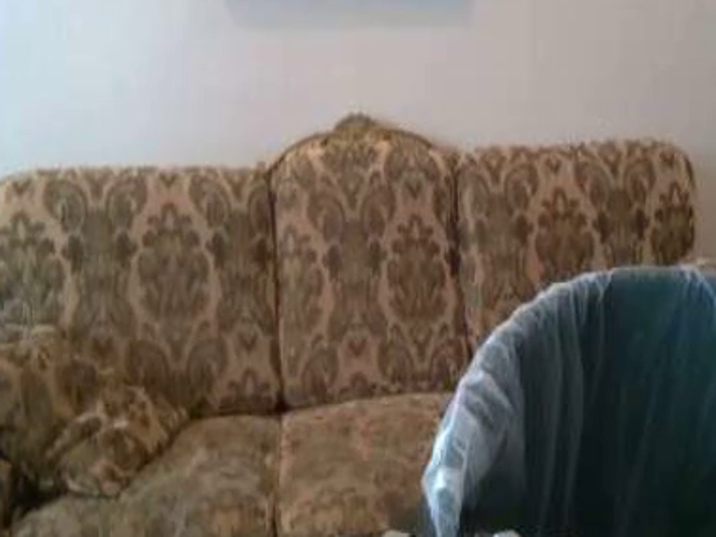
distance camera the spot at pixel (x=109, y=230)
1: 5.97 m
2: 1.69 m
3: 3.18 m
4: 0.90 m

2: 1.69 m

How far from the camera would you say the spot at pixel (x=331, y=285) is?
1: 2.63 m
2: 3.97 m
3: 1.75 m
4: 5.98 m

3: 1.75 m

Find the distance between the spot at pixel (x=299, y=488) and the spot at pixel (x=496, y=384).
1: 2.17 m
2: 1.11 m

2: 1.11 m

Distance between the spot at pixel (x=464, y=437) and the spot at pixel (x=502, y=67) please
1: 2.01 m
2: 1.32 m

1: 2.01 m

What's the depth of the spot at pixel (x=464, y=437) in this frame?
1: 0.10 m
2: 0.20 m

2: 0.20 m

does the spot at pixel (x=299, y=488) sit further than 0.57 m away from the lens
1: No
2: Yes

2: Yes

